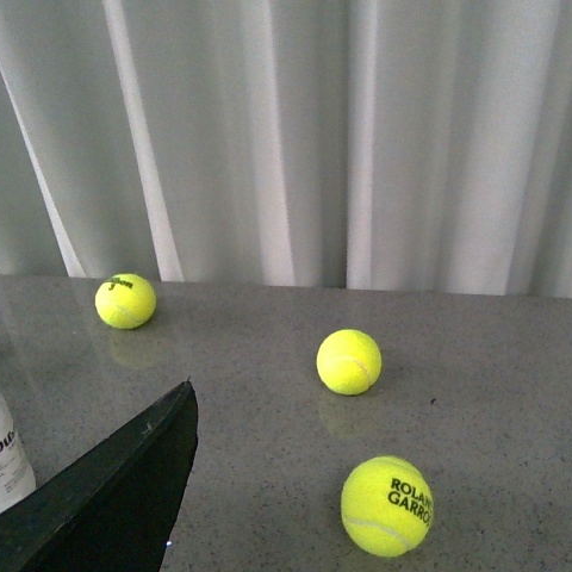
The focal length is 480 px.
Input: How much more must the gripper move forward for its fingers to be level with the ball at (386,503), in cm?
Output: 13.0 centimetres
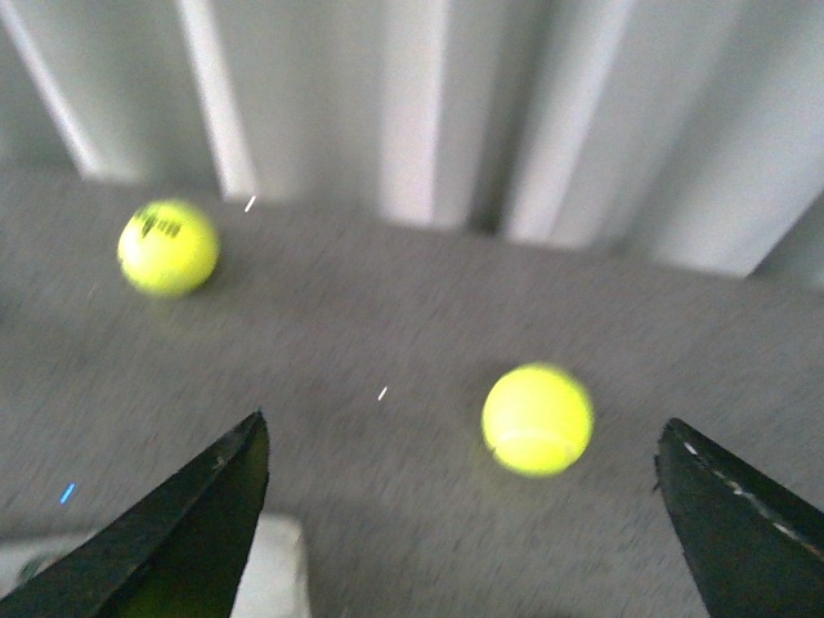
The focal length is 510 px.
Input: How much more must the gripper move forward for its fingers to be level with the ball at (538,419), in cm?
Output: 15.1 centimetres
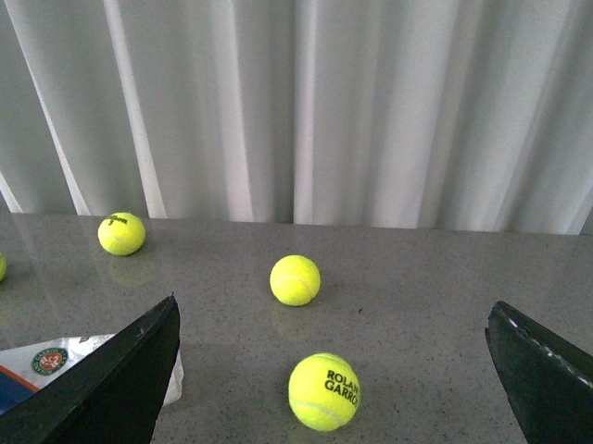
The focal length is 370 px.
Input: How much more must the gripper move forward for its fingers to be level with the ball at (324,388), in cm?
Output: 13.2 centimetres
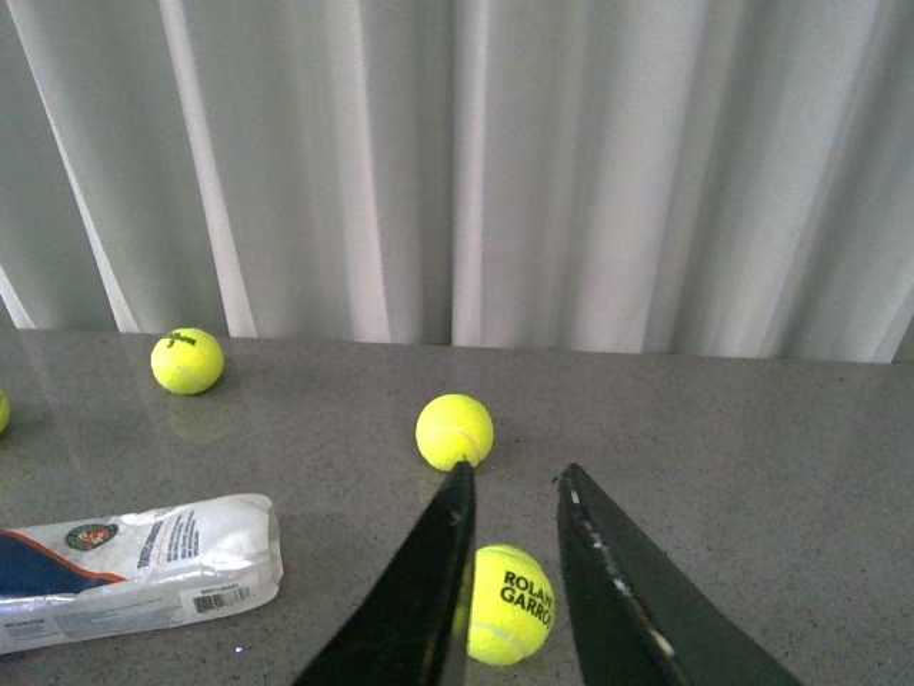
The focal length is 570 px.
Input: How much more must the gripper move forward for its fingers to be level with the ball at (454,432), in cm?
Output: 29.7 centimetres
